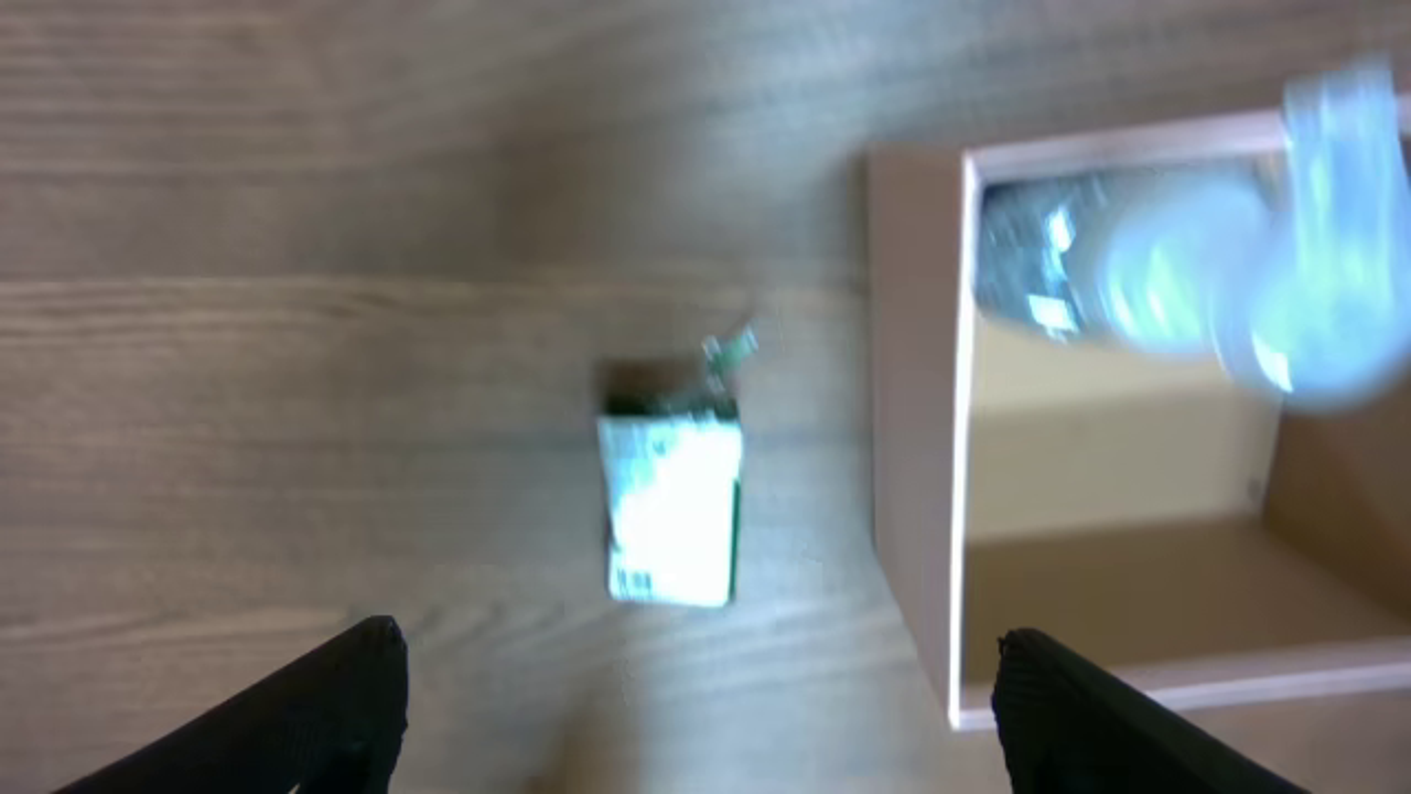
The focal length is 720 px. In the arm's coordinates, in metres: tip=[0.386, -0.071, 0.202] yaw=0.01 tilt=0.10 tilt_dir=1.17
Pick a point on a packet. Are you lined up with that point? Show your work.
Packet: pixel (671, 508)
Where the gripper would land: (685, 300)
Gap right in the picture ~ -0.006 m
Gap up in the picture ~ -0.082 m
Picture right, in the arm's axes = (cos(yaw), sin(yaw)) = (cos(0.01), sin(0.01)) = (1.000, 0.010)
Picture up, in the arm's axes = (-sin(yaw), cos(yaw)) = (-0.010, 1.000)
Move = gap right * picture right + gap up * picture up = -0.006 * (1.000, 0.010) + (-0.082) * (-0.010, 1.000) = (-0.005, -0.082) m
Goal = tip + move = (0.386, -0.071) + (-0.005, -0.082) = (0.381, -0.153) m
Length of the move = sqrt((-0.005)**2 + (-0.082)**2) = 0.082 m
Lined up (within 0.02 m)? 0.082 >= 0.02, so no
